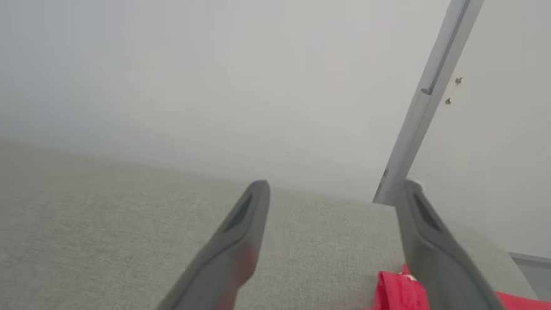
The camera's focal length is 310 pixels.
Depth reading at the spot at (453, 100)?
About 51.0 centimetres
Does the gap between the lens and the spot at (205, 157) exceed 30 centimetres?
Yep
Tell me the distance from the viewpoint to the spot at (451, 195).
About 62.9 centimetres
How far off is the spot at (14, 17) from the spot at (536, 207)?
About 100.0 centimetres
